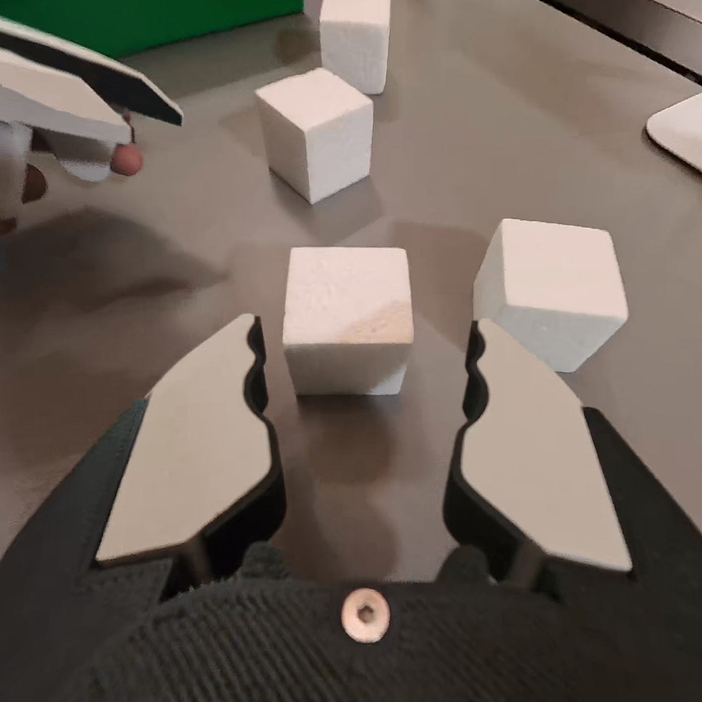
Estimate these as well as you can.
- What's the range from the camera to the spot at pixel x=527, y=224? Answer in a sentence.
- Judging by eye, the spot at pixel x=527, y=224 is 17.5 centimetres from the camera.
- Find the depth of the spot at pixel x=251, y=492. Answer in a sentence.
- Judging by eye, the spot at pixel x=251, y=492 is 7.1 centimetres from the camera.
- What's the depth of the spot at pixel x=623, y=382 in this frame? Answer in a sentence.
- Seen from the camera, the spot at pixel x=623, y=382 lies at a depth of 19.1 centimetres.
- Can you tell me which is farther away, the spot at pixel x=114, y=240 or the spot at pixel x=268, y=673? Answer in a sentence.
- Seen from the camera, of the spot at pixel x=114, y=240 and the spot at pixel x=268, y=673 the further one is the spot at pixel x=114, y=240.
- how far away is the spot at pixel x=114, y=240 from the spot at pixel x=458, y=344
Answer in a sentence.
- The spot at pixel x=458, y=344 and the spot at pixel x=114, y=240 are 20.3 centimetres apart.
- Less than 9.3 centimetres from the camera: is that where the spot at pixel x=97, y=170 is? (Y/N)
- N.
